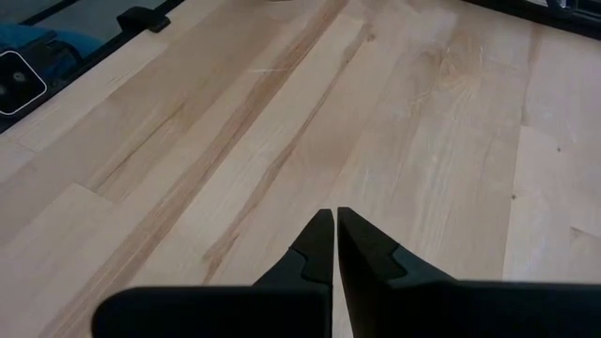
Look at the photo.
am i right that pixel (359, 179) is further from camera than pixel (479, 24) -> No
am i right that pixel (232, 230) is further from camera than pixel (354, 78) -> No
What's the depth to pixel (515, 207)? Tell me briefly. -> The camera is 253 millimeters from pixel (515, 207).
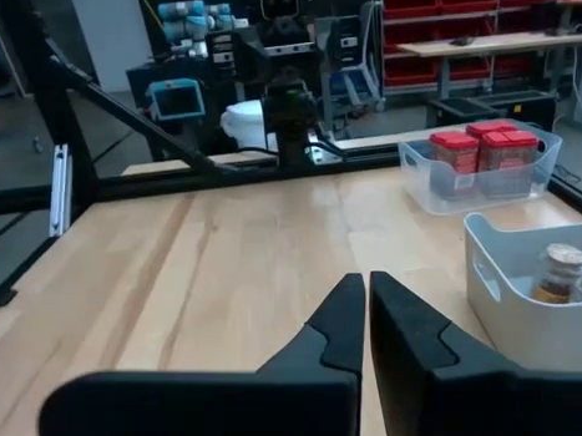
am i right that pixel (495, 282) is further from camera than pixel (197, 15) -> No
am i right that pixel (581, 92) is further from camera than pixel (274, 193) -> Yes
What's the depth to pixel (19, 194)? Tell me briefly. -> The camera is 763 millimeters from pixel (19, 194).
